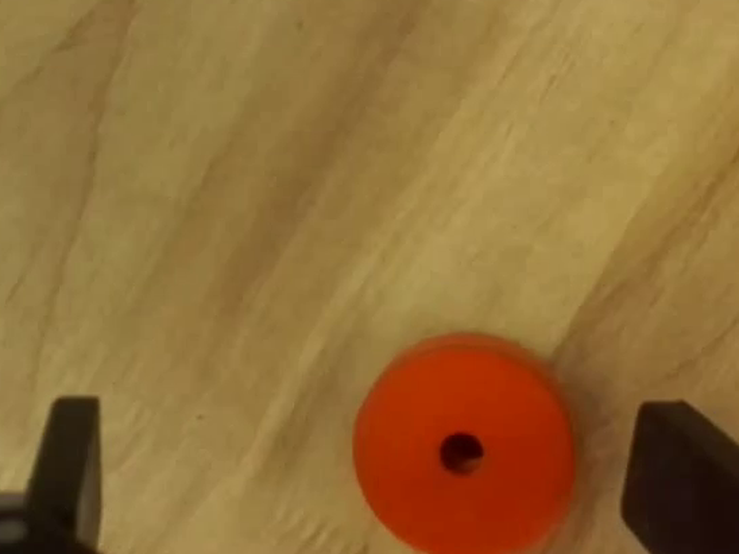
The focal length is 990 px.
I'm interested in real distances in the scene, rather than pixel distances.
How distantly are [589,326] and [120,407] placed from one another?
0.092 metres

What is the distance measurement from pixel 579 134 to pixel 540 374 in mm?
47

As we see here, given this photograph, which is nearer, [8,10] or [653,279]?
[653,279]

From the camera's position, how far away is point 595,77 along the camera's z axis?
197mm

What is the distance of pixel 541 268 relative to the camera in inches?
7.63

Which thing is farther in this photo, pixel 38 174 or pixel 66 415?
pixel 38 174

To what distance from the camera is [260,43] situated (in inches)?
8.04

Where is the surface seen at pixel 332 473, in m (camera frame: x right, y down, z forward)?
(-0.007, 0.038, 0.193)

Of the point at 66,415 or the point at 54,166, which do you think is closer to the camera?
the point at 66,415

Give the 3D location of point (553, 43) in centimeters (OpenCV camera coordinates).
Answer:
(3.3, -4.4, 19.8)

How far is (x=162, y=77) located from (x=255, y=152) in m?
0.027

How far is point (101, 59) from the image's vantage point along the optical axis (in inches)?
8.18

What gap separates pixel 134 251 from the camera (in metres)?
0.202

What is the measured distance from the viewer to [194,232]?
0.201 metres

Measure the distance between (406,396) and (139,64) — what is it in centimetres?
9.1

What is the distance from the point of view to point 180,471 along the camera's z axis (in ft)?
0.644

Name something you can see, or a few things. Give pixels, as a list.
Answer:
- orange ring [464,514]

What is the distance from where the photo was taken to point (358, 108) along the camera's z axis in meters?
0.201
